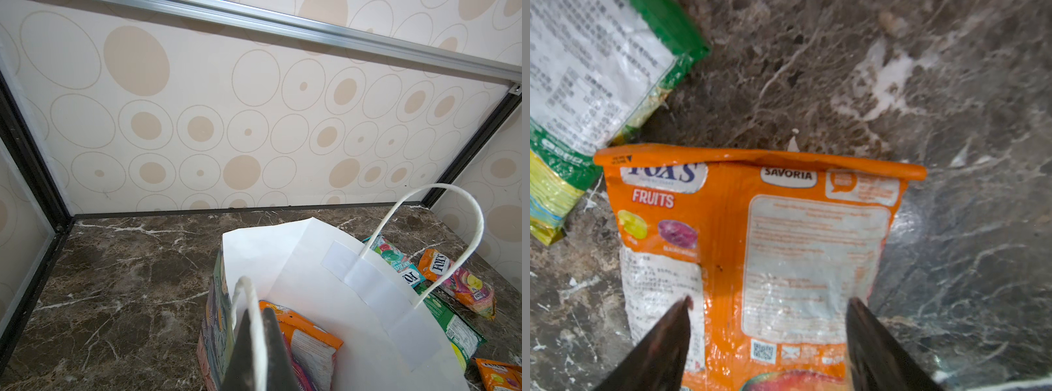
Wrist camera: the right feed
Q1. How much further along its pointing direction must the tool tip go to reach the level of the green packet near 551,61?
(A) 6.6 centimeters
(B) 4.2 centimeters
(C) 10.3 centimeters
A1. B

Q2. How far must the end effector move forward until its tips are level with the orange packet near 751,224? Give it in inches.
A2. 0.5 inches.

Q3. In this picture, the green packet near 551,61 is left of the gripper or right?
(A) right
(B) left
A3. B

